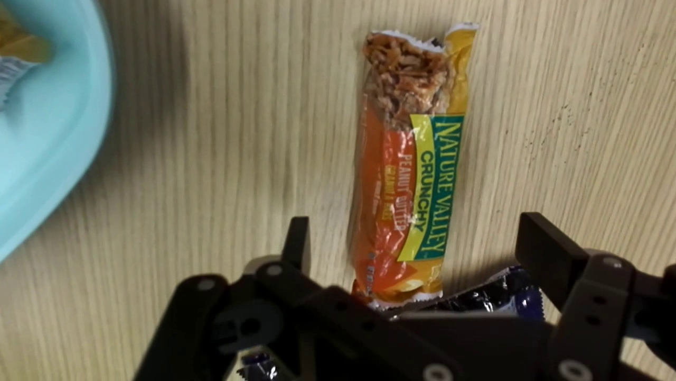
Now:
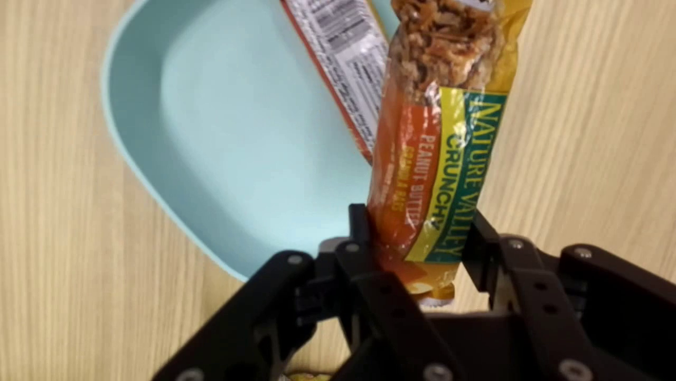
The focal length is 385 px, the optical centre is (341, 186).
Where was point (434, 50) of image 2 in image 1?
moved
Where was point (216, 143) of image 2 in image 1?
out of view
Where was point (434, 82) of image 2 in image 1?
moved
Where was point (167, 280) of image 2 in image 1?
out of view
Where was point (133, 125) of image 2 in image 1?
out of view
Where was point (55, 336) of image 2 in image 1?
out of view
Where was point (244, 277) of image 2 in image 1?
out of view
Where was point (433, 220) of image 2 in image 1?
moved
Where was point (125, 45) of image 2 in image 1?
out of view
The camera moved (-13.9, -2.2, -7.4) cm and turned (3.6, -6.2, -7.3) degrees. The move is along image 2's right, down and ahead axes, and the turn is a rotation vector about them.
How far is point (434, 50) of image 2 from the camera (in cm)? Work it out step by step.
Match in image 1: it moved, so can't triangulate
Estimated depth ~ 11.4 cm
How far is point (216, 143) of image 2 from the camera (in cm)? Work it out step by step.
Match in image 1: out of view, so can't triangulate
Estimated depth ~ 23.7 cm
